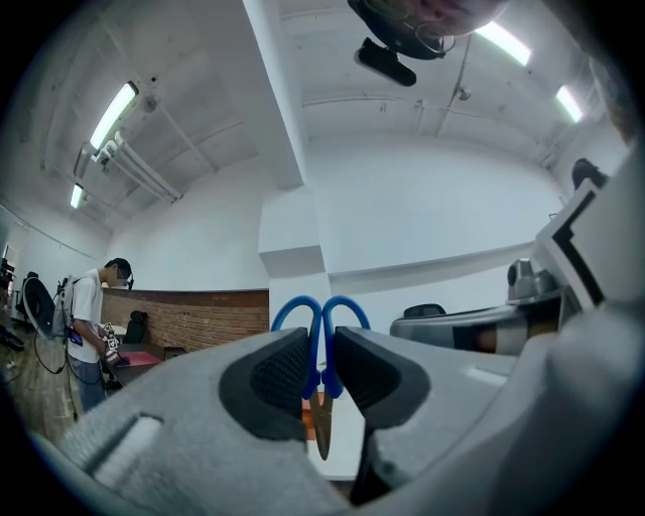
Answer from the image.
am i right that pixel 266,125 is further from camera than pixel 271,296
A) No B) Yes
A
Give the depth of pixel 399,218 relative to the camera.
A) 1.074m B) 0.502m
A
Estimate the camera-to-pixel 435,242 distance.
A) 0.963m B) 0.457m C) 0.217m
A
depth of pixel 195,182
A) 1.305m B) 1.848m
B
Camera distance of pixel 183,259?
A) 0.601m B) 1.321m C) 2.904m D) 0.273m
B
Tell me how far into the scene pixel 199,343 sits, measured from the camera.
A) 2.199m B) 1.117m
B
